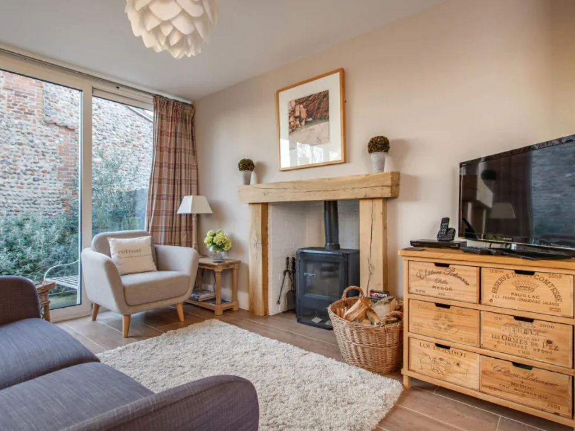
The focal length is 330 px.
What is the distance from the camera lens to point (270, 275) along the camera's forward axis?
10.7 feet

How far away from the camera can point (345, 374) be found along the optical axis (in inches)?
78.3

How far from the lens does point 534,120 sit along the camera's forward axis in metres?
1.99

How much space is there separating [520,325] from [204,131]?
3.60 m

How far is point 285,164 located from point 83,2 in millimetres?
1920

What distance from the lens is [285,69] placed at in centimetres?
322

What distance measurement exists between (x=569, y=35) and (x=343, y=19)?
1410mm

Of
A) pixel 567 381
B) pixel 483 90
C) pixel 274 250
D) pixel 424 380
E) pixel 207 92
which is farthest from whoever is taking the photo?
pixel 207 92

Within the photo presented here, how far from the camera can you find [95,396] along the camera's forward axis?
1.00 m

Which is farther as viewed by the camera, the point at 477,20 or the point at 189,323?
the point at 189,323

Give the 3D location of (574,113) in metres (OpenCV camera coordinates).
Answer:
(1.63, -0.58, 1.88)

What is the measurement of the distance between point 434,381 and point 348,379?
465 mm

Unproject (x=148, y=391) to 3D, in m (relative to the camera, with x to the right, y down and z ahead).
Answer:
(-0.45, 0.57, 1.08)

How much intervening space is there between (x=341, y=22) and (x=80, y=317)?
3530 millimetres

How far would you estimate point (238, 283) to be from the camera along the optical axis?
11.8 feet

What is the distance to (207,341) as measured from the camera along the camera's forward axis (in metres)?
2.51

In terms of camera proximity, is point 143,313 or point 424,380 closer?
point 424,380

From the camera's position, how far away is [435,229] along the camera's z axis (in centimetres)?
233

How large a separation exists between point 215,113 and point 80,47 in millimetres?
1438

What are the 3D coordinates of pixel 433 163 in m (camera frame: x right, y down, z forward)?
(1.04, -0.37, 2.35)

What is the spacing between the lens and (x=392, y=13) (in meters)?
2.43

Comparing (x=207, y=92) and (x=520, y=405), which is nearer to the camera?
(x=520, y=405)

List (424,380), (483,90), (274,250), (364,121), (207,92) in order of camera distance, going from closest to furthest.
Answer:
1. (424,380)
2. (483,90)
3. (364,121)
4. (274,250)
5. (207,92)
